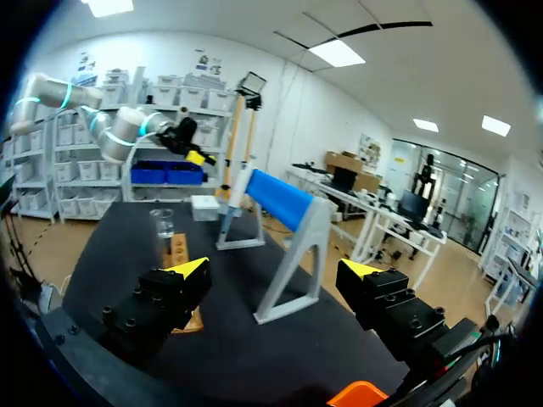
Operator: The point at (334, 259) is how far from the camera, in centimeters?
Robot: About 192.8 cm
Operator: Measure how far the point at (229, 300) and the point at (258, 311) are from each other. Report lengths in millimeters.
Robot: About 80 mm
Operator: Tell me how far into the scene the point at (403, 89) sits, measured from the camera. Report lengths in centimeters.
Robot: About 202.8 cm
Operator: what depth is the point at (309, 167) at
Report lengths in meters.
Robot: About 2.506 m
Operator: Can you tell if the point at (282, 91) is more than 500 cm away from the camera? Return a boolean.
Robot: False
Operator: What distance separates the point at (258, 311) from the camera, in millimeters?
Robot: About 310 mm
